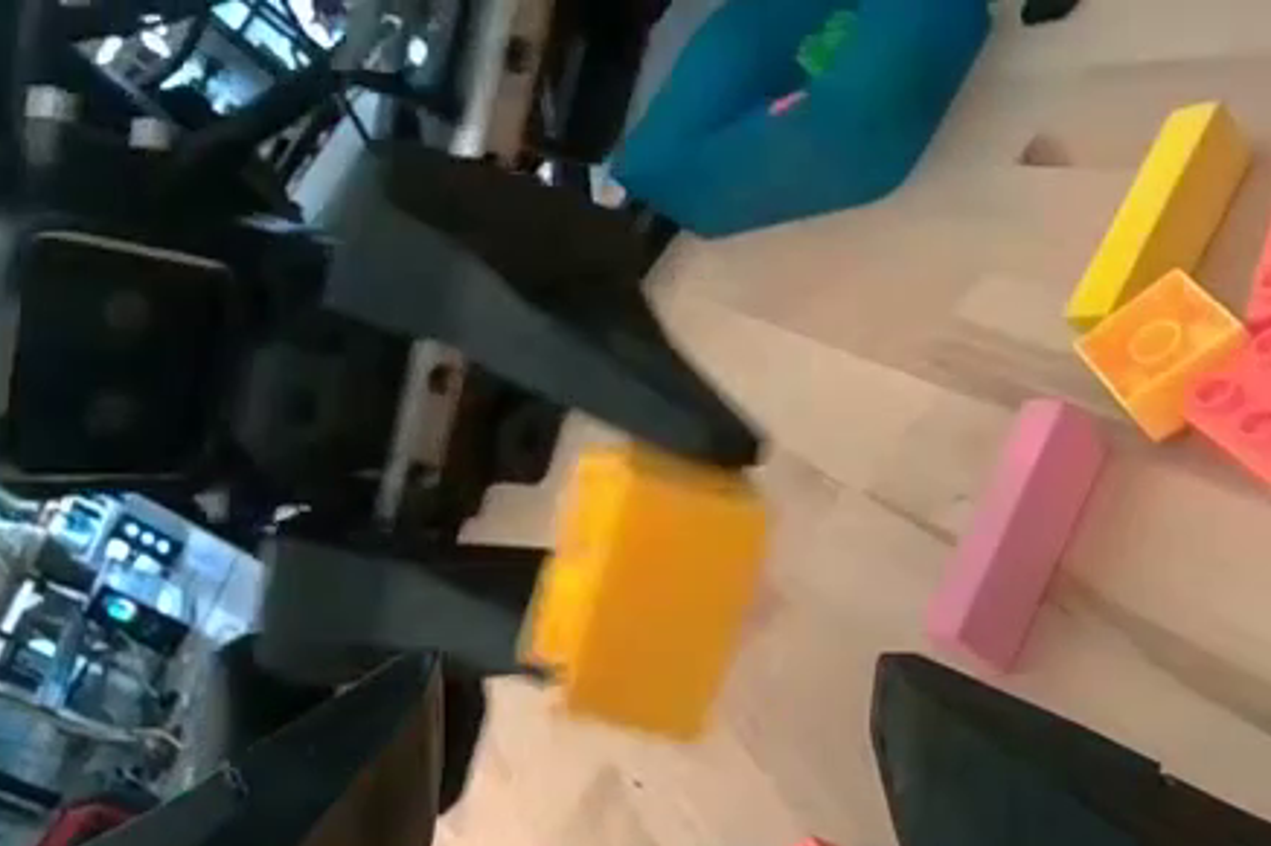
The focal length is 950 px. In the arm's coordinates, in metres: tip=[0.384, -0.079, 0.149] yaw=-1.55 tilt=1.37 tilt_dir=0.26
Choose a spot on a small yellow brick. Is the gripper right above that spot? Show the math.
Small yellow brick: pixel (658, 548)
Spot straight below the gripper: below the picture
Gap right in the picture ≈ 0.007 m
Gap up in the picture ≈ 0.014 m
Picture right, in the arm's axes = (cos(yaw), sin(yaw)) = (cos(-1.55), sin(-1.55)) = (0.021, -1.000)
Picture up, in the arm's axes = (-sin(yaw), cos(yaw)) = (1.000, 0.021)
Move = gap right · picture right + gap up · picture up = 0.007 · (0.021, -1.000) + 0.014 · (1.000, 0.021) = (0.014, -0.007) m
Target = tip + move = (0.384, -0.079) + (0.014, -0.007) = (0.398, -0.086) m
Length of the move = √(0.014² + (-0.007)²) = 0.016 m
Lined up (within 0.02 m)? 0.016 < 0.02, so yes
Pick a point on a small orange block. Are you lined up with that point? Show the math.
Small orange block: pixel (1170, 335)
Spot straight below the gripper: below the picture
Gap right in the picture ≈ 0.073 m
Gap up in the picture ≈ 0.153 m
Picture right, in the arm's axes = (cos(yaw), sin(yaw)) = (cos(-1.55), sin(-1.55)) = (0.021, -1.000)
Picture up, in the arm's axes = (-sin(yaw), cos(yaw)) = (1.000, 0.021)
Move = gap right · picture right + gap up · picture up = 0.073 · (0.021, -1.000) + 0.153 · (1.000, 0.021) = (0.155, -0.070) m
Target = tip + move = (0.384, -0.079) + (0.155, -0.070) = (0.539, -0.149) m
Length of the move = √(0.155² + (-0.070)²) = 0.170 m
Lined up (within 0.02 m)? 0.170 ≥ 0.02, so no
